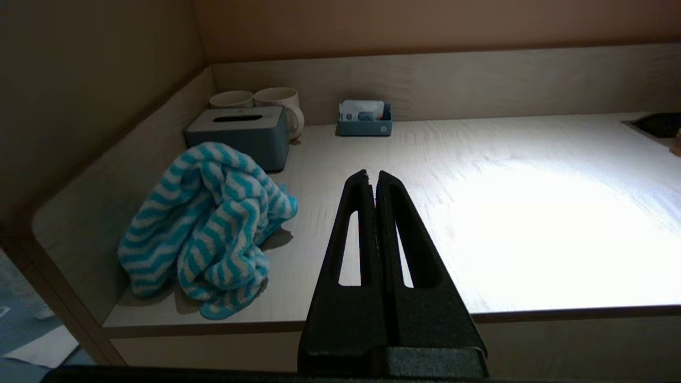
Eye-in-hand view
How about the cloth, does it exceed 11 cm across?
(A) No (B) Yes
B
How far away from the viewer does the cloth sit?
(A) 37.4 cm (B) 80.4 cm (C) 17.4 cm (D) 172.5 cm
A
